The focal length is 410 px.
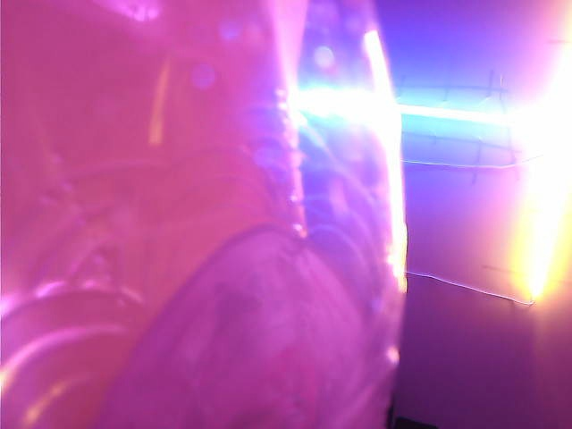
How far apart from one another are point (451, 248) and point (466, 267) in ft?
0.274

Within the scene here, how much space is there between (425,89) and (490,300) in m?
0.773

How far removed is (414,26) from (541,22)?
0.403 m

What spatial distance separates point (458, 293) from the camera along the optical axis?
1.431m

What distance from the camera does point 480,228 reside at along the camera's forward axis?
1.462m

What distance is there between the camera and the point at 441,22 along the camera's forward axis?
1441mm

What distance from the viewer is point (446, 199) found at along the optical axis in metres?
1.503

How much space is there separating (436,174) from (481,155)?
16.0cm

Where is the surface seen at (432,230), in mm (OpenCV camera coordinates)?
(530, 64, 1531)

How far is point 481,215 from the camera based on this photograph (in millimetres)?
1457

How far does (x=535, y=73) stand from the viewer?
134.3 cm

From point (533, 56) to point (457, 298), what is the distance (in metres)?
0.848

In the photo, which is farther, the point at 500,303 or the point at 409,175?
the point at 409,175

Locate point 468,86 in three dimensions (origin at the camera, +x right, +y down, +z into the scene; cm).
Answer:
(62.3, -44.5, 143.3)

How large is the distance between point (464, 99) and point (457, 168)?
0.793ft

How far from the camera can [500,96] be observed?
1396mm

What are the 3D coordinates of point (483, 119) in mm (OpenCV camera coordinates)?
(672, -327, 1424)

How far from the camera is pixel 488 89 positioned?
1.409 m

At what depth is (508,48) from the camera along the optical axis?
1370 millimetres
